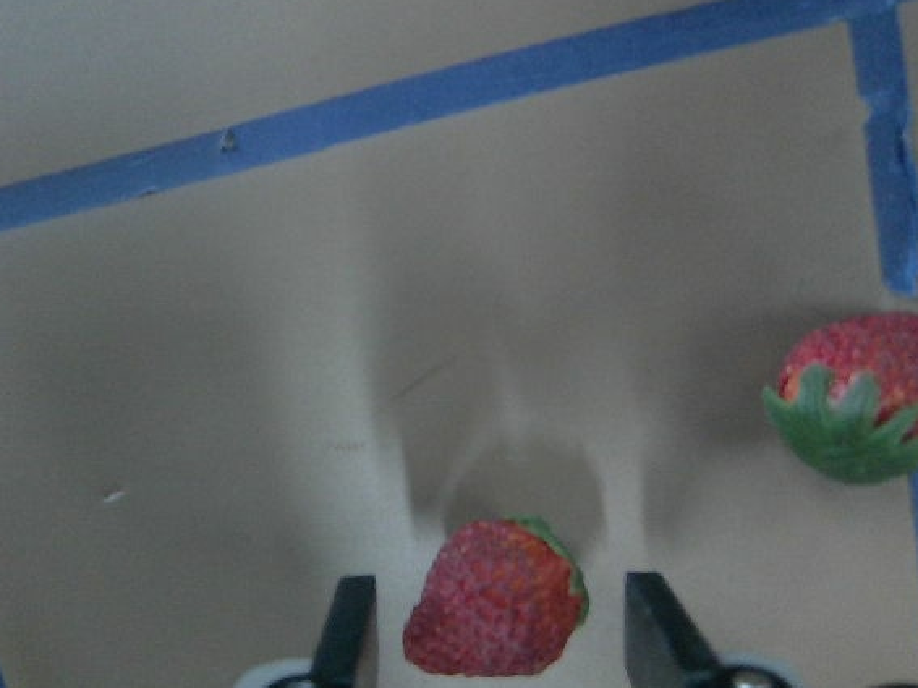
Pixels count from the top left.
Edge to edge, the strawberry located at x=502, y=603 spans 3.5 cm.
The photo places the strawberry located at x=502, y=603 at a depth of 14.8 cm.
